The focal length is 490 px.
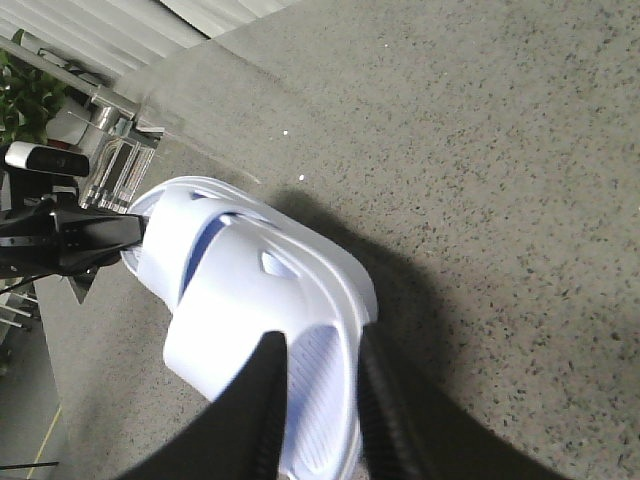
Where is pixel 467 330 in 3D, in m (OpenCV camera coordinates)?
(0.075, 0.052, 0.255)

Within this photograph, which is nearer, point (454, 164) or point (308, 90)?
point (454, 164)

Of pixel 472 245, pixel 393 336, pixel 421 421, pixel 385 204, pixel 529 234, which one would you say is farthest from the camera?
pixel 385 204

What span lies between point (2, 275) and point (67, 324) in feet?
1.630

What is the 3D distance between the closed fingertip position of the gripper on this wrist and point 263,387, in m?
0.030

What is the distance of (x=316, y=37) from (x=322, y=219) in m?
0.249

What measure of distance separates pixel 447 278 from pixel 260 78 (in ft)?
1.418

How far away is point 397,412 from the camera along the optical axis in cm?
8.2

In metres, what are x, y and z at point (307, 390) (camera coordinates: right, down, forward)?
(-0.008, 0.076, 0.232)

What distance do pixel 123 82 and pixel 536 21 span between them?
4.342ft

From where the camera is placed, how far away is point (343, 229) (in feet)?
1.204

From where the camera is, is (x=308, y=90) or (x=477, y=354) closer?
(x=477, y=354)

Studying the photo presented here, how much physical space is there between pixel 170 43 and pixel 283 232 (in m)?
0.859

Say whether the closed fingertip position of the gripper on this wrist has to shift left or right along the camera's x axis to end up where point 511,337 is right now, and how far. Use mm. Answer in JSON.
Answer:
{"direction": "right", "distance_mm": 89}

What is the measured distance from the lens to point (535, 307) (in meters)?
0.232

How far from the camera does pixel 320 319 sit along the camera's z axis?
235 mm

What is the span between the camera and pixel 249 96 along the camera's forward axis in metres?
0.623

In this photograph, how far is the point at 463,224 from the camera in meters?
0.284

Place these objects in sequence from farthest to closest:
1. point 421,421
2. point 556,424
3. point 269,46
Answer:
1. point 269,46
2. point 556,424
3. point 421,421

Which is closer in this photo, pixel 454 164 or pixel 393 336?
pixel 393 336

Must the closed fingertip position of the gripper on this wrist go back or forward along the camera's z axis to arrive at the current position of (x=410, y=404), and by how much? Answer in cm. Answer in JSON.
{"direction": "back", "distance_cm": 3.7}

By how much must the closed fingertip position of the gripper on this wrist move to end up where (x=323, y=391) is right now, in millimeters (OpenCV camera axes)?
(-1, 44, 114)

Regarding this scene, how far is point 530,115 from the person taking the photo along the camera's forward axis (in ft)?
0.912

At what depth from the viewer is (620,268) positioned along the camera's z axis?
211 mm

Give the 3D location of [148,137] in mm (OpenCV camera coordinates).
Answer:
(-358, -188, 1004)

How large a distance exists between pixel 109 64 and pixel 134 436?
1178mm

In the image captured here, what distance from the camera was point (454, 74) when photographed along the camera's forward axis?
34.1cm
